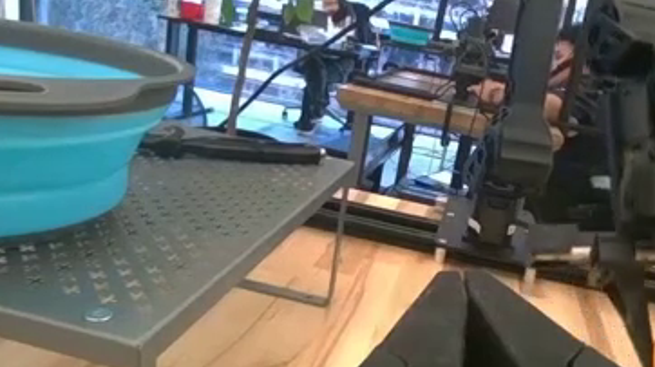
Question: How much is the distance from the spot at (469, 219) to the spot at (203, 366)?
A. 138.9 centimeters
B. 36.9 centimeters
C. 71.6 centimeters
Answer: B

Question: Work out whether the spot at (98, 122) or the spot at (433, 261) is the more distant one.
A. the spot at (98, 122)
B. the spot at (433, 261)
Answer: B

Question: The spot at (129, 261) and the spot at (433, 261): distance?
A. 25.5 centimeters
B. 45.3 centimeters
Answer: B

